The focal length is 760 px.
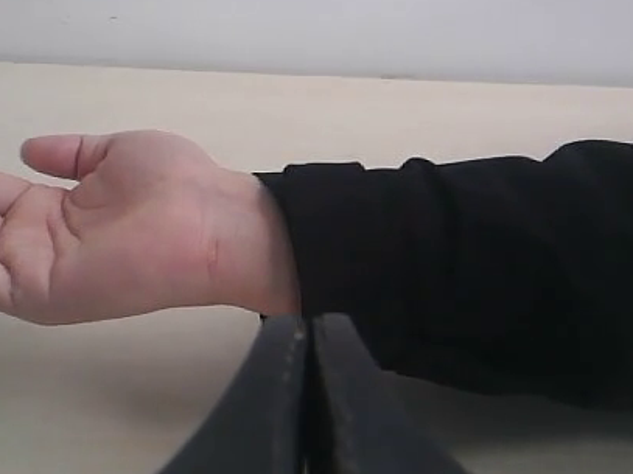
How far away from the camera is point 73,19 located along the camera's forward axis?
0.621 metres

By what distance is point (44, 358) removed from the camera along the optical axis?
1.220 ft

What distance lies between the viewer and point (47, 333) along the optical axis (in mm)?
385

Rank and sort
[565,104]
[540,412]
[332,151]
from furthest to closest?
[565,104] → [332,151] → [540,412]

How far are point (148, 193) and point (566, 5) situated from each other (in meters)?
0.492

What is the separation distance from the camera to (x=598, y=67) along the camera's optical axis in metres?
0.689

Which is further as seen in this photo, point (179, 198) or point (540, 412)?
point (540, 412)

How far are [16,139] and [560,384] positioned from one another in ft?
1.303

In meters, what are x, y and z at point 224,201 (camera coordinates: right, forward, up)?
(-0.034, 0.285, 0.013)

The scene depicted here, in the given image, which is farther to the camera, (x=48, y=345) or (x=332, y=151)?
(x=332, y=151)

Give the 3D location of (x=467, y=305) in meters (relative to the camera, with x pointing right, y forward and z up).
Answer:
(0.054, 0.282, -0.024)

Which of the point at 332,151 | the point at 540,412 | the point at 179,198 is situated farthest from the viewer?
the point at 332,151

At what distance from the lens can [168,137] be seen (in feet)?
0.967

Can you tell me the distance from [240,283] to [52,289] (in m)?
0.066

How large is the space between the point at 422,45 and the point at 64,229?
45.0 centimetres

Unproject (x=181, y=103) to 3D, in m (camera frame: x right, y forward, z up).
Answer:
(-0.106, 0.591, 0.105)

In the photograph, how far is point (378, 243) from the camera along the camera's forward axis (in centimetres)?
28.0

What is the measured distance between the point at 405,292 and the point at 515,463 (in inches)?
4.59

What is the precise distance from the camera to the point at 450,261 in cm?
28.1

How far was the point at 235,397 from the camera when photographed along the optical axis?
92 millimetres

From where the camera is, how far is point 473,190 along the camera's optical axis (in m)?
0.292

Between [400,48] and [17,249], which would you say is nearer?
[17,249]

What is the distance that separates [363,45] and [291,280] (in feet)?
1.373
